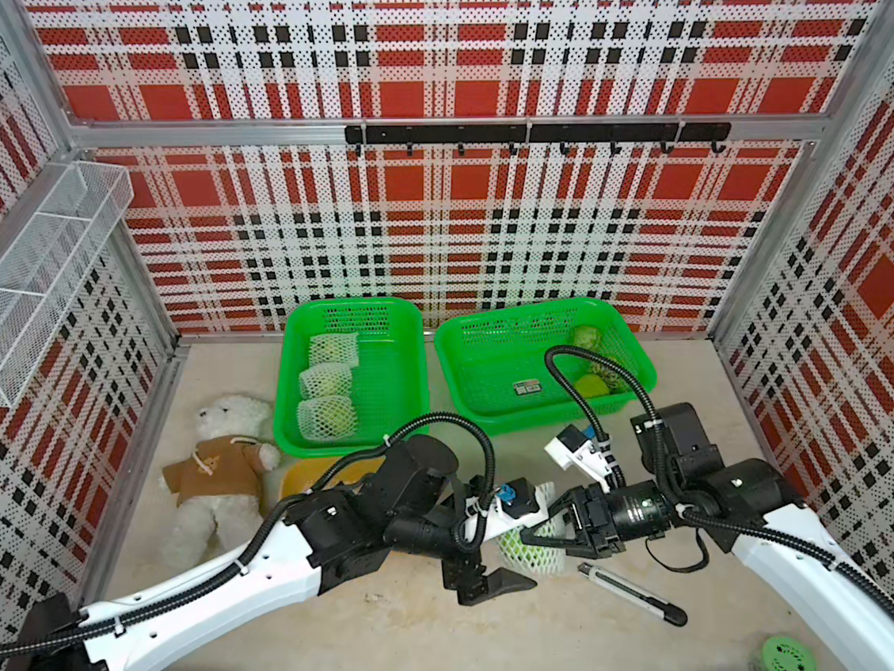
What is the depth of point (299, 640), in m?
0.84
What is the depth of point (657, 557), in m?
0.62
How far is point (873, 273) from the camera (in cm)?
85.1
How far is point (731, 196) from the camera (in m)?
1.02
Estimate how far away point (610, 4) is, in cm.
79.5
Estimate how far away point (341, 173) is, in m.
0.99
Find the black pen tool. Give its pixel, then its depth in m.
(668, 611), 0.859 m
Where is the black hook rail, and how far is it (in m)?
(460, 134), 0.895 m
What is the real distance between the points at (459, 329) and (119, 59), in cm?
69.5
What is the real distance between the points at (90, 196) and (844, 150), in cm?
120.0
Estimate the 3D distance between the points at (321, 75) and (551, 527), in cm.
72.0
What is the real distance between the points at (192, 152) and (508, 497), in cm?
77.8
